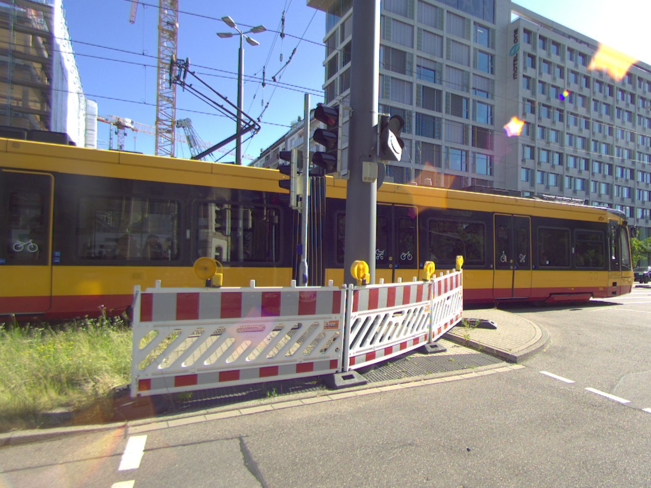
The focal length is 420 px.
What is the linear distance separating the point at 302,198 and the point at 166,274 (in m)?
3.04

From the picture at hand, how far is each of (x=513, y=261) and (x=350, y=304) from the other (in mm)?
8825

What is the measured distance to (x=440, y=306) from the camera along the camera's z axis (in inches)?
278

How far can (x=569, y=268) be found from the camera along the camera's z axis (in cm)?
1296

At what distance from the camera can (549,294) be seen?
12655 millimetres

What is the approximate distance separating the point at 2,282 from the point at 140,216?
237 cm

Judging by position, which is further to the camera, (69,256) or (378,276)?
(378,276)

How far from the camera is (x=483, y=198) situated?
38.4ft

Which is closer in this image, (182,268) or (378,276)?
(182,268)

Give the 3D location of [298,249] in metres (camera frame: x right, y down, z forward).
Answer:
(-0.52, 0.11, 8.22)

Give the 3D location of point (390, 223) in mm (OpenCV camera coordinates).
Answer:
(1640, -494, 10485)

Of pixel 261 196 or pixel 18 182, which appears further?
pixel 261 196

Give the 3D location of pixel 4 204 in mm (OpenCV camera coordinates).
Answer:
(-5421, -639, 7652)

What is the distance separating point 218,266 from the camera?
891 centimetres

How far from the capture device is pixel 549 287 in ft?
42.1

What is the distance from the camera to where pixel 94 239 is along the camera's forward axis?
8405mm

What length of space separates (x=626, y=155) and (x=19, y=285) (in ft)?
248

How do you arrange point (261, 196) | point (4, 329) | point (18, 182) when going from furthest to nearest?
1. point (261, 196)
2. point (18, 182)
3. point (4, 329)

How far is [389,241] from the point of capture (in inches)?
410

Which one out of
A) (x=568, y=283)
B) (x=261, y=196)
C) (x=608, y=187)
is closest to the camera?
(x=261, y=196)

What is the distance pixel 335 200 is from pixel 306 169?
0.95 meters

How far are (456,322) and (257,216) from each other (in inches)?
186

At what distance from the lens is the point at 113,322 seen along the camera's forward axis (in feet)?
26.7
